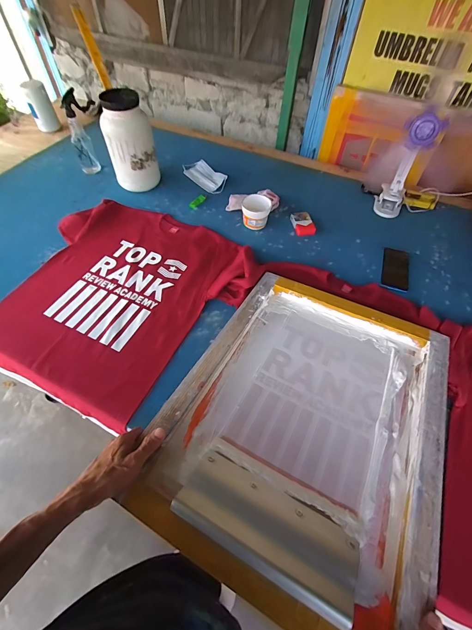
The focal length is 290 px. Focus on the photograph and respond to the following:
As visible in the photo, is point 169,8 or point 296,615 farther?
point 169,8

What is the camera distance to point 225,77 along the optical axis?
1330mm

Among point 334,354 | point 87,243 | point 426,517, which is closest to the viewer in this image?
point 426,517

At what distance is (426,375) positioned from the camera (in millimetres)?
610

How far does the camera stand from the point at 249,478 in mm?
463

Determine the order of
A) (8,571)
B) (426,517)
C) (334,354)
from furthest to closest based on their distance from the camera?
(334,354)
(426,517)
(8,571)

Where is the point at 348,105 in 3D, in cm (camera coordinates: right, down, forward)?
(43.2, -80.4, 112.6)

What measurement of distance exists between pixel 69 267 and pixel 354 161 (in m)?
1.178

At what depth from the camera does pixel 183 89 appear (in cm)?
143.5

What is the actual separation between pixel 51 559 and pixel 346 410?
4.266 ft

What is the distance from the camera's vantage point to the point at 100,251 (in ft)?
2.849

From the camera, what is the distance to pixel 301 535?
404 millimetres

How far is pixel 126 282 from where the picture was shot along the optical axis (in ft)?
2.653

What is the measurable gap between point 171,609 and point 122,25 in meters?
2.136

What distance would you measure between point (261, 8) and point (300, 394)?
1468 millimetres

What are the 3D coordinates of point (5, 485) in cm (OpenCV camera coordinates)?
(-102.2, 75.8, 130.3)

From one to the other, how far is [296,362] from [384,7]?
3.865ft

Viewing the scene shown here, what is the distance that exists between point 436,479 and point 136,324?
2.196ft

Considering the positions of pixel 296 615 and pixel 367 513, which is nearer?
pixel 296 615

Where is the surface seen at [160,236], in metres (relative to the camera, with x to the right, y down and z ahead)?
(-0.237, -0.246, 0.920)

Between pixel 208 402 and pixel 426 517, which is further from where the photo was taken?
pixel 208 402

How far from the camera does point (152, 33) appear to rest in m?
1.385

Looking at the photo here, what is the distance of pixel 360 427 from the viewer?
1.819ft
